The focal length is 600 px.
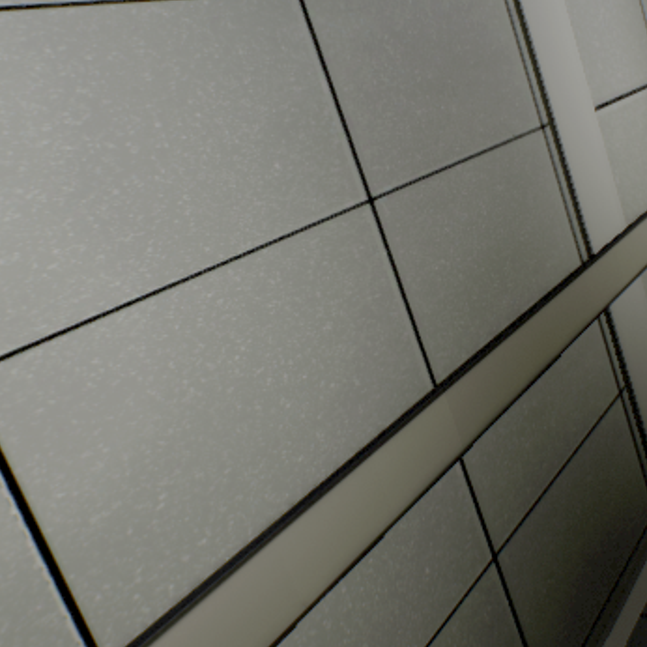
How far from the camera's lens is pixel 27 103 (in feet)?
3.16

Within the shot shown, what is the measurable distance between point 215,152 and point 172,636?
80cm

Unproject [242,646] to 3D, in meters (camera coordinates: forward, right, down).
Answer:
(1.14, -0.12, 0.53)

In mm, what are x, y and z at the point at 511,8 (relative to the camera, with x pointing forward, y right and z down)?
(1705, 593, -999)

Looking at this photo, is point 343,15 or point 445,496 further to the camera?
point 445,496

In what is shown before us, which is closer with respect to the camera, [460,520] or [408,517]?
[408,517]

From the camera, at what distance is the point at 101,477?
1.04 metres

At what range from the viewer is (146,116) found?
1.06 meters

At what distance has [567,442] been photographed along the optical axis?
5.97ft

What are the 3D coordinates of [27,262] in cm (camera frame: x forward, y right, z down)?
(97, -43, -10)

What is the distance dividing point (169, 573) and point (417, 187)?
94 cm

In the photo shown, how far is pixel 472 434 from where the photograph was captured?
4.89 ft

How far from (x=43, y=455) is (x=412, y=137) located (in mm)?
1004

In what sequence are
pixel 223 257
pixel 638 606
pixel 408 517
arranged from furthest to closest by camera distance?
1. pixel 638 606
2. pixel 408 517
3. pixel 223 257

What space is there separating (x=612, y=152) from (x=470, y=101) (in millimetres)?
855

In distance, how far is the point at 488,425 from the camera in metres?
1.53

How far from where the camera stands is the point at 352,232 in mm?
1329

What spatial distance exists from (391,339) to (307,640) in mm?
602

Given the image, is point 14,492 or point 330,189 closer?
point 14,492

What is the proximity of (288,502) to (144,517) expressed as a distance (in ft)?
0.89

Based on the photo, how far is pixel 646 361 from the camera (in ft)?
6.92

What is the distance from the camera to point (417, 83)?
1.45m

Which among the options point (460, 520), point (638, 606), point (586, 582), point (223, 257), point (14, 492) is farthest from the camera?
point (638, 606)
